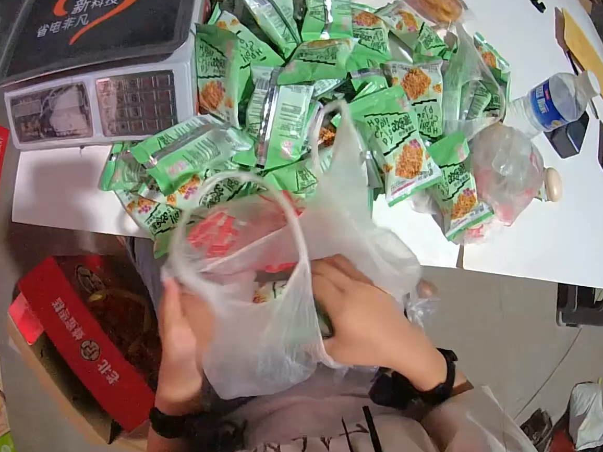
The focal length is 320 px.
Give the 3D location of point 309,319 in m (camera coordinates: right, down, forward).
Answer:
(0.009, 0.081, 0.272)

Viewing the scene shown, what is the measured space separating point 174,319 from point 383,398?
242mm

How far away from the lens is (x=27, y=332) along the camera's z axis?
531 mm

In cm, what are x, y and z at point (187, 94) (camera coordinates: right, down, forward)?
(-13.5, -16.4, 35.4)

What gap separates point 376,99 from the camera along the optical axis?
1.199 ft

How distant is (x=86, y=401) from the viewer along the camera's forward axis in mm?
528

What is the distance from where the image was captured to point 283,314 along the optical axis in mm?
258

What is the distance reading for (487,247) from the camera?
419 mm

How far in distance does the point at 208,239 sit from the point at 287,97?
19.4 centimetres

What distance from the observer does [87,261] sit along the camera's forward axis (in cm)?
74.3

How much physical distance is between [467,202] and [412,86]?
0.166 meters

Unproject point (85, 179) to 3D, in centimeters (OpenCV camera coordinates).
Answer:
(-31.7, -7.2, 39.6)

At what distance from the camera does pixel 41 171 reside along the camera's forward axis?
1.249 ft

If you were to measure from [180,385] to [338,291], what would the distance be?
20.2cm

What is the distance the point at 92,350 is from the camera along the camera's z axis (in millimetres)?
532

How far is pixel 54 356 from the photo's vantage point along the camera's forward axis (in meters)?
0.525
